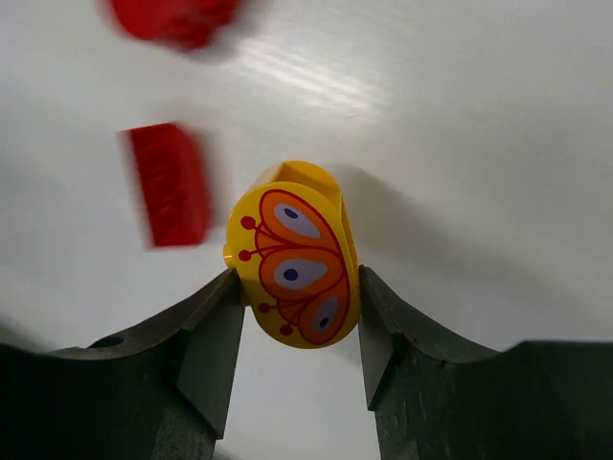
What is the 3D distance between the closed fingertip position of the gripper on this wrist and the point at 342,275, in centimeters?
3.2

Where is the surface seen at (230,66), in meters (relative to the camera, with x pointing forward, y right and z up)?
(0.188, -0.042, 0.080)

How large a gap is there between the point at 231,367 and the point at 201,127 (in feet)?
0.427

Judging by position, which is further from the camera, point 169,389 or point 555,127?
point 555,127

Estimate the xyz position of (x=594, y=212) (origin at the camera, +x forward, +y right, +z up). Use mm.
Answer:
(163, 123, 7)

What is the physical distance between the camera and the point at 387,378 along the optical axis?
80mm

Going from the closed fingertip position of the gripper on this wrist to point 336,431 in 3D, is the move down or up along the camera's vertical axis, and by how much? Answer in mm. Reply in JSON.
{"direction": "down", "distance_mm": 107}

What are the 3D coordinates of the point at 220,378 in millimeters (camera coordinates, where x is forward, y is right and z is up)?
(108, -27, -43)

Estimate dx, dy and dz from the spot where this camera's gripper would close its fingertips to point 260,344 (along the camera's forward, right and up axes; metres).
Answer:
(0.078, -0.027, -0.052)

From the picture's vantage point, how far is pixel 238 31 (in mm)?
182

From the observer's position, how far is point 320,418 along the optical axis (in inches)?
9.06

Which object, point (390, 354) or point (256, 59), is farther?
point (256, 59)

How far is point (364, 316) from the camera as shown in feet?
0.391

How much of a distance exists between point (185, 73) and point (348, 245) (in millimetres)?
134

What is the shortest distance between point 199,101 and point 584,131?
18.0 centimetres

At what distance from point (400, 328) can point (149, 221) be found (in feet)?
0.517

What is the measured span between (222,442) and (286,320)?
182 mm

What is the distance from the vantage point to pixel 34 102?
223 mm

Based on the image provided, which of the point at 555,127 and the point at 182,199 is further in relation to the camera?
the point at 182,199

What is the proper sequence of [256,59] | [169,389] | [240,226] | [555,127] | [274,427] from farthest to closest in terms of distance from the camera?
[274,427] → [256,59] → [555,127] → [240,226] → [169,389]

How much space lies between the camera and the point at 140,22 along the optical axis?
0.161 m

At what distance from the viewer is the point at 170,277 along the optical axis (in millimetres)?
231

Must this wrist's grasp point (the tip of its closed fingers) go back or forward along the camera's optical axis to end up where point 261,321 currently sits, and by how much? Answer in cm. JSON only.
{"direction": "back", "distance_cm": 1.9}

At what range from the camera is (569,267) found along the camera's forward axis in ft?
0.563

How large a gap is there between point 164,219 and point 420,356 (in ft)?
0.541

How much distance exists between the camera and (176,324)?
0.287 feet

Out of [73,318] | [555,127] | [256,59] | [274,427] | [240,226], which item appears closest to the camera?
[240,226]
